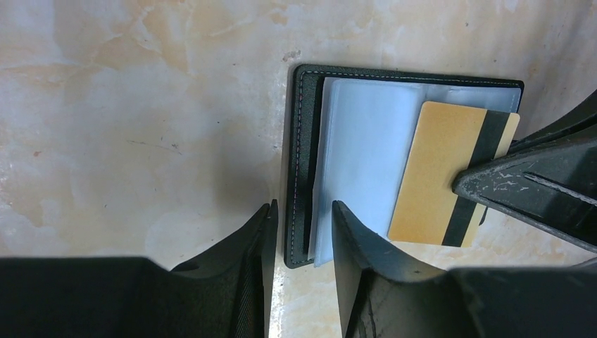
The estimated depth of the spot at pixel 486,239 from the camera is 0.255 meters.
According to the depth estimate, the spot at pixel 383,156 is 0.159 meters from the camera.
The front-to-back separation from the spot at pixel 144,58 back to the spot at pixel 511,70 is 0.086 meters.
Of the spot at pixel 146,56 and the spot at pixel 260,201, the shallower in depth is the spot at pixel 146,56.
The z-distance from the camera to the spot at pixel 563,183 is 0.162 meters.
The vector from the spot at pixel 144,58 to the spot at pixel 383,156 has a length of 0.116 meters.
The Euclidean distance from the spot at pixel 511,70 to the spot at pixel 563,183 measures 0.079 meters.
